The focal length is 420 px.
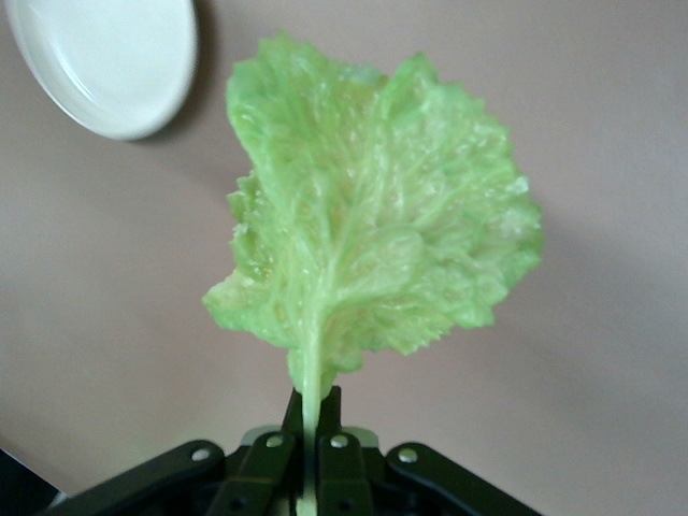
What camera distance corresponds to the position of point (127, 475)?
4.04 inches

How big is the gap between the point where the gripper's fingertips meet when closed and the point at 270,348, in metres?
0.32

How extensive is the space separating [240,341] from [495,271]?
1.325 feet

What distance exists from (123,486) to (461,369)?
0.35 metres

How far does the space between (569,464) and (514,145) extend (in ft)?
1.04

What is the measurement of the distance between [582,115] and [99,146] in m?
0.46

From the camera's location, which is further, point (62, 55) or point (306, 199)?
point (62, 55)

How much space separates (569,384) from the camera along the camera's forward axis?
380 mm

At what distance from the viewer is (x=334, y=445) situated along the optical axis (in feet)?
0.38

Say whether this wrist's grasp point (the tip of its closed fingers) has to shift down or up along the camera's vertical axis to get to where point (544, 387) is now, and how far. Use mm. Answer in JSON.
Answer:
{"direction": "down", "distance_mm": 60}

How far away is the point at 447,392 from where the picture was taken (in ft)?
1.38

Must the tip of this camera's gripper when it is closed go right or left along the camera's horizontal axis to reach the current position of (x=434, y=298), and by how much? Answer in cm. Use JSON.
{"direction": "right", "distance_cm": 3.9}

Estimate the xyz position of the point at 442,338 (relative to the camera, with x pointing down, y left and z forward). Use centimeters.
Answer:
(7.5, -9.2, 40.1)

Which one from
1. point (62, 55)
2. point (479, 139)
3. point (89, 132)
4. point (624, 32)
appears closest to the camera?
point (479, 139)

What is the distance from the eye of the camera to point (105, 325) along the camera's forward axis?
543 mm

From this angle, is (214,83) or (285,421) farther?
(214,83)

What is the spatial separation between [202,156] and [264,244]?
0.31 metres

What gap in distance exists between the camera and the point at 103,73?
406 millimetres

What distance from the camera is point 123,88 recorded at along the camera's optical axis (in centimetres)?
40.4

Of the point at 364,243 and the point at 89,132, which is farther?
the point at 89,132

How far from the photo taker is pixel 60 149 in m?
0.46

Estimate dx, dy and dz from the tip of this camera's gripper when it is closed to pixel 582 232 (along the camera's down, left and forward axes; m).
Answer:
(-0.082, -0.200, 0.168)

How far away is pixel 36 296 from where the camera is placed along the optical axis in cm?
56.5

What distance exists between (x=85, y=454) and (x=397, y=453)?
756 millimetres

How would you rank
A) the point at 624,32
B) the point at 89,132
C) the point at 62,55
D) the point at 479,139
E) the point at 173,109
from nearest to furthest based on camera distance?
the point at 479,139 < the point at 624,32 < the point at 173,109 < the point at 62,55 < the point at 89,132

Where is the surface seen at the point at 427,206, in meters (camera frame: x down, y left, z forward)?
(-0.016, -0.024, 0.123)

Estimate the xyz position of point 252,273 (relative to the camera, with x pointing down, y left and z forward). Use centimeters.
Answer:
(0.5, 3.2, 14.3)
